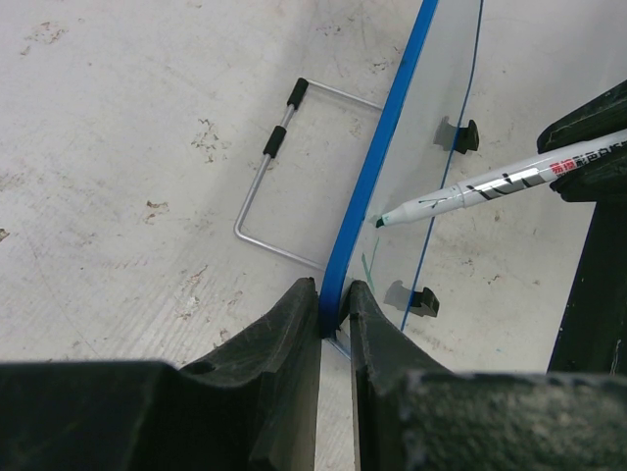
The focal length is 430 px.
**From the camera's point of view, how much farther is the spot at pixel (11, 113) than the marker at (493, 186) in cm? (Use "skip" if it's out of view.)**
17.4

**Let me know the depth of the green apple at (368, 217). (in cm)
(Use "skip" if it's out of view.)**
skip

**Find the distance between the spot at pixel (70, 138) and the camera. (in cm)**
32.3

